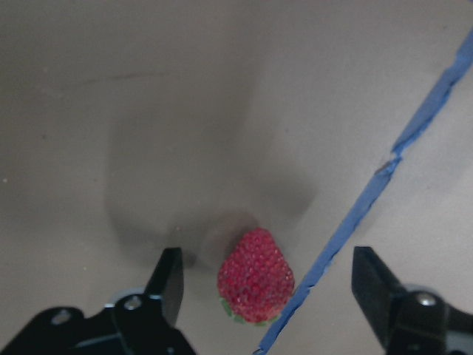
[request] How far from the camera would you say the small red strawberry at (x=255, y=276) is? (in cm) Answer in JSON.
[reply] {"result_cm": 13.5}
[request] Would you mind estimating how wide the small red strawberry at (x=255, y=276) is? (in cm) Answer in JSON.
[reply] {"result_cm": 3.0}
